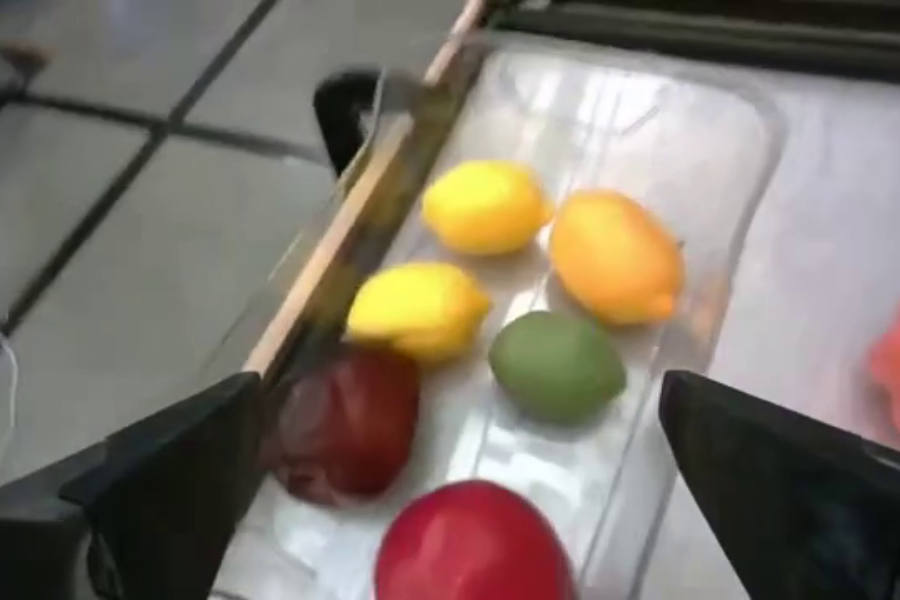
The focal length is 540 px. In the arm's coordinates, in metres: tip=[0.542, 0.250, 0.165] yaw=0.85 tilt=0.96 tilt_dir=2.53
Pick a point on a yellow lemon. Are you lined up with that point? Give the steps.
Yellow lemon: at (487, 207)
Where the gripper would land if lowered straight down: (486, 515)
Offset right in the picture ~ 0.011 m
Offset up in the picture ~ 0.152 m
Picture right, in the arm's axes = (cos(yaw), sin(yaw)) = (cos(0.85), sin(0.85)) = (0.660, 0.751)
Picture up, in the arm's axes = (-sin(yaw), cos(yaw)) = (-0.751, 0.660)
Move = offset right * picture right + offset up * picture up = 0.011 * (0.660, 0.751) + 0.152 * (-0.751, 0.660) = (-0.107, 0.109) m
New position = tip + move = (0.542, 0.250) + (-0.107, 0.109) = (0.435, 0.359) m
Length of the move = sqrt((-0.107)**2 + 0.109**2) = 0.153 m
Lined up (within 0.02 m)? 0.153 >= 0.02, so no
